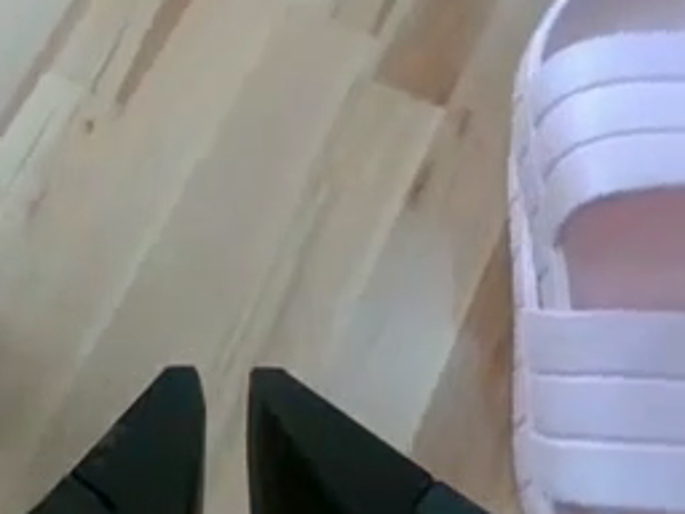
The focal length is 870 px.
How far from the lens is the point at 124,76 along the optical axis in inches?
15.99

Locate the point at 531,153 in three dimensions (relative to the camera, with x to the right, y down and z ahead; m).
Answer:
(0.071, -0.040, 0.361)

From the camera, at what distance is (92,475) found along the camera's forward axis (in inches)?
2.79

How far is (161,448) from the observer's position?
0.078 meters

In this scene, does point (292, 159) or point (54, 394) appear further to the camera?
point (292, 159)

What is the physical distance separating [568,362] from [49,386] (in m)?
0.202

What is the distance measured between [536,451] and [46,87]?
0.266 meters

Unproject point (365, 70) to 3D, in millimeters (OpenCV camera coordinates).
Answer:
(9, -90, 430)

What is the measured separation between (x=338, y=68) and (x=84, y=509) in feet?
1.248

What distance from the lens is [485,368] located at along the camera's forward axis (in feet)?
1.262

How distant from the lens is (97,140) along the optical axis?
0.391 meters

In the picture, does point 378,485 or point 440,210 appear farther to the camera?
point 440,210

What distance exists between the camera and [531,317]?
1.175ft

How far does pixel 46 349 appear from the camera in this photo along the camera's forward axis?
1.155ft

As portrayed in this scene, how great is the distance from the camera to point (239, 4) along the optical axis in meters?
0.432

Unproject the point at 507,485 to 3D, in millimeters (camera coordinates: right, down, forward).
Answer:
(63, 92, 368)

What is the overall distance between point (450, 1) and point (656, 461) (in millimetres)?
242

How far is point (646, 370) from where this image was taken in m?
0.333

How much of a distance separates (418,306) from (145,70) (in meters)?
0.169

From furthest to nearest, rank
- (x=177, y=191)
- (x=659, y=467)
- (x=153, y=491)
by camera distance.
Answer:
1. (x=177, y=191)
2. (x=659, y=467)
3. (x=153, y=491)

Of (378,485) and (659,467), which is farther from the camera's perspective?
(659,467)

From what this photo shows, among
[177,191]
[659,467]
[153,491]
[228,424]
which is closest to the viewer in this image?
[153,491]

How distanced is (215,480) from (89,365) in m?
0.071
